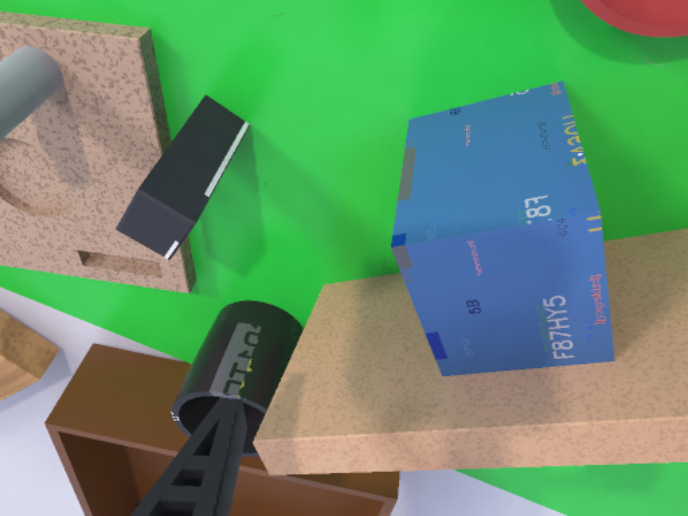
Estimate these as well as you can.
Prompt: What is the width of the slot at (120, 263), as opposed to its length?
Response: 0.01 m

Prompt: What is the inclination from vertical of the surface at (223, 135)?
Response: 0°

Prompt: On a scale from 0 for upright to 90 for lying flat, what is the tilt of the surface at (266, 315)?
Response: 5°

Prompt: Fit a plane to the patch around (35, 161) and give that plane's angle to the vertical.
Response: 90°

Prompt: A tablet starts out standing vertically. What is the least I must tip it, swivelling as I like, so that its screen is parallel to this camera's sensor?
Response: 47°

